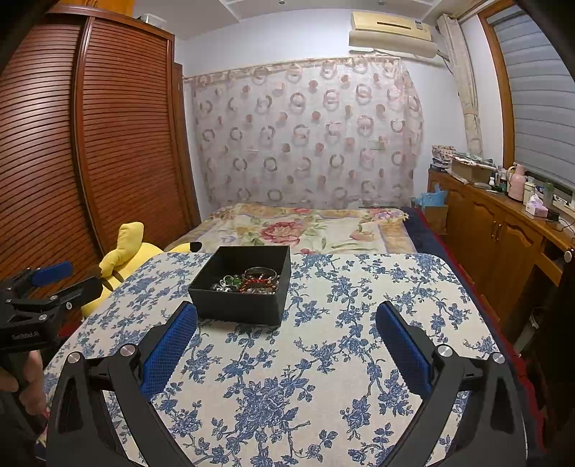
Say which is nearer to the lens: the jewelry at <252, 282> or the box at <244, 302>.
a: the box b: the jewelry
Answer: a
Depth of pixel <400, 212> from the viewer?
a: 74.6 centimetres b: 132.9 centimetres
Answer: b
Who is nearer to the camera, pixel <387, 316> or pixel <260, 286>?
a: pixel <387, 316> b: pixel <260, 286>
Answer: a
From this vantage point, how far off is pixel <303, 163>?
a: 114.5 centimetres b: 205.0 centimetres
Answer: b
Which is nearer to us in this shot, pixel <265, 144> or pixel <376, 363>?
a: pixel <376, 363> b: pixel <265, 144>
Answer: a
Where along the depth axis is pixel <275, 423>, counting from the camera?
a: 7.9 centimetres b: 16.2 centimetres
Answer: b
How much distance lies between the box at <244, 302> and the jewelry at <252, 282>, point to point?
a: 6.0 centimetres b: 8.8 centimetres
Answer: a
